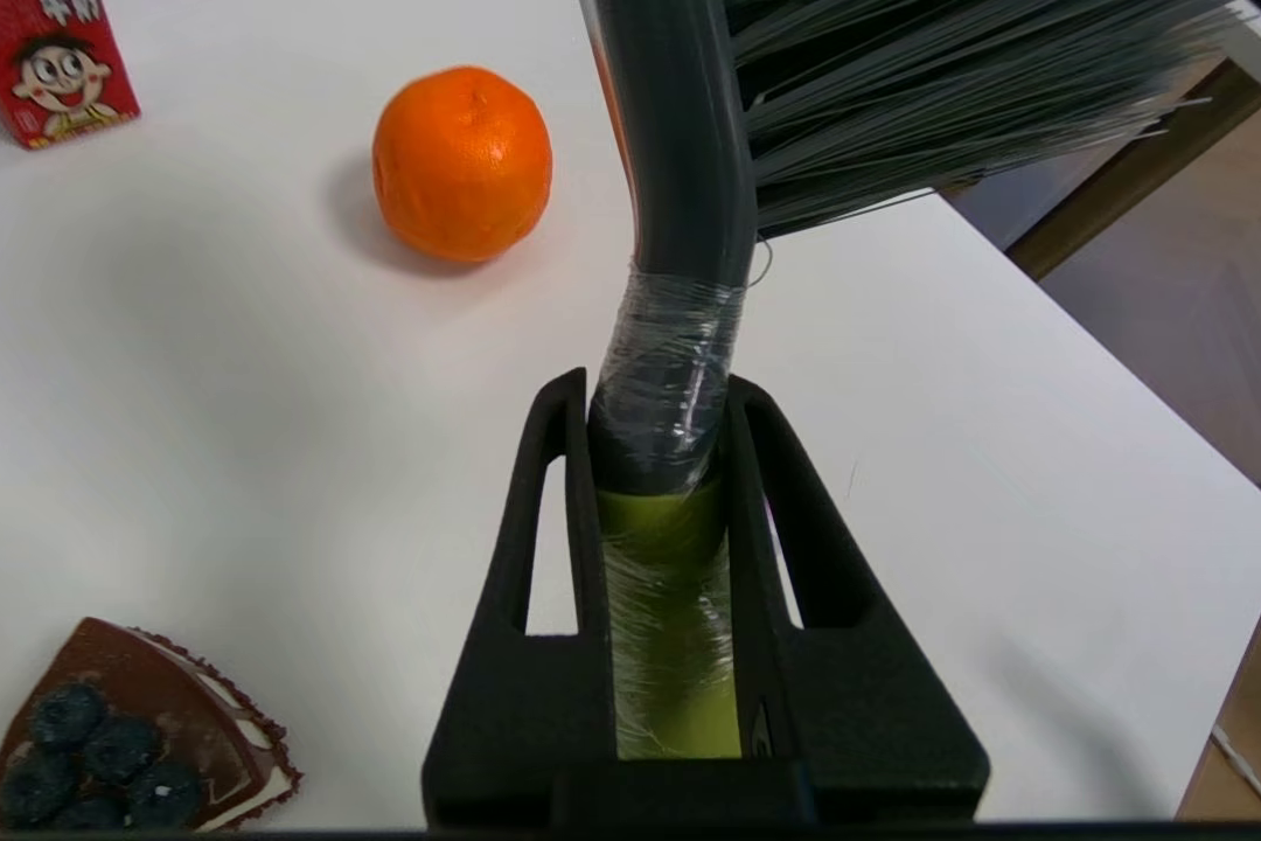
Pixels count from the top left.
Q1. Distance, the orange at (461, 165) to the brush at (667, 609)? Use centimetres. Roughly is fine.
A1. 22 cm

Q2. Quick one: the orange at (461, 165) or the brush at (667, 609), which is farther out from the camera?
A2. the orange

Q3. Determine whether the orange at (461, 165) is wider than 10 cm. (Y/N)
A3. N

